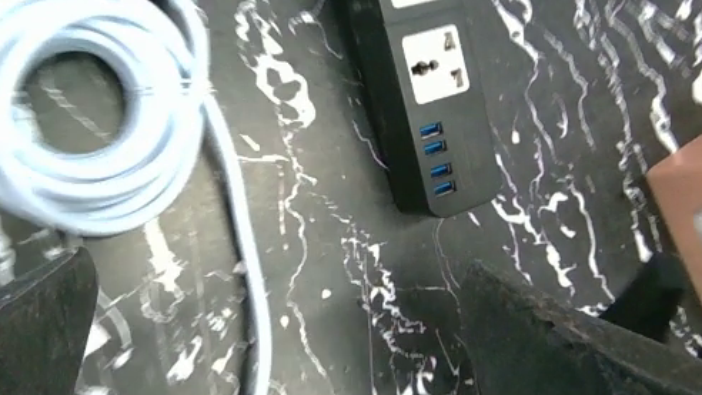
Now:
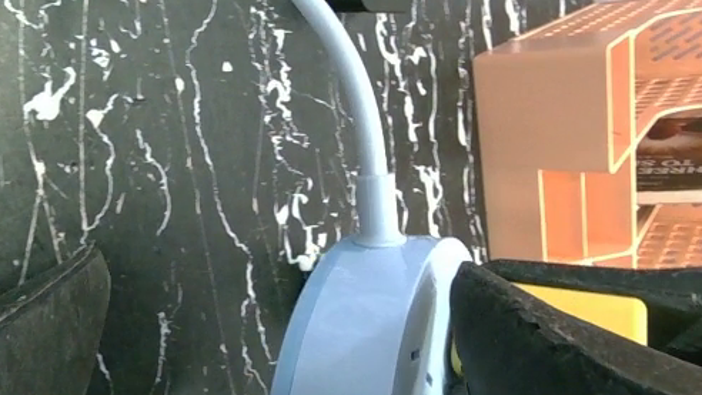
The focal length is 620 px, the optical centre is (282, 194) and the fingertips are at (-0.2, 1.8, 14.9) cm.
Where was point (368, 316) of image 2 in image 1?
out of view
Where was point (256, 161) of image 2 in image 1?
[369, 359]
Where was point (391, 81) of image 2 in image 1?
[522, 240]
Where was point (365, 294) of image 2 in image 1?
out of view
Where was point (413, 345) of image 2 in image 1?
out of view
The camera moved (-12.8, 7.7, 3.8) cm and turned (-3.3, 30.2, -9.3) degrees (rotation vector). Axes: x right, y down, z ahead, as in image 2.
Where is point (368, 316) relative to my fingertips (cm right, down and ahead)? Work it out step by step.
Match in image 1: out of view, so can't triangulate
Depth by eye ≈ 13.6 cm
Right of the camera = (x - centre x) * depth / focal length = (368 - 282) * 13.6 / 620 = 1.9 cm
Down from the camera = (y - centre y) * depth / focal length = (316 - 194) * 13.6 / 620 = 2.7 cm
From the fingertips = (right, down, depth) - fingertips = (1.9, 2.7, 13.6) - (-0.2, 1.8, 14.9) = (2.1, 0.9, -1.3) cm
Would closing now pinch that exact spot? maybe
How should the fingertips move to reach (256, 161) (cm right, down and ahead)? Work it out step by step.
Match in image 1: (369, 359)
Lens distortion: small
With the camera's turn undone = (369, 359) rotated by (3.3, -30.2, 9.3) degrees = (3, 317)
Shift in x = 3 - 256 = -253 px
Pixels from centre = 3 - 282 = -279 px
Depth = (focal length * move right - pixels from centre * move ahead) / shift = (620 * (-12.8) - (-279) * 3.8) / (-253) = (-7936 - (-1060.2)) / (-253) = -6875.8 / (-253) = 27.2 cm
Right of the camera = (x - centre x) * depth / focal length = (256 - 282) * 27.2 / 620 = -1.1 cm
Down from the camera = (y - centre y) * depth / focal length = (161 - 194) * 27.2 / 620 = -1.4 cm
From the fingertips = (right, down, depth) - fingertips = (-1.1, -1.4, 27.2) - (-0.2, 1.8, 14.9) = (-0.9, -3.2, 12.3) cm
Would closing now pinch that exact spot? no
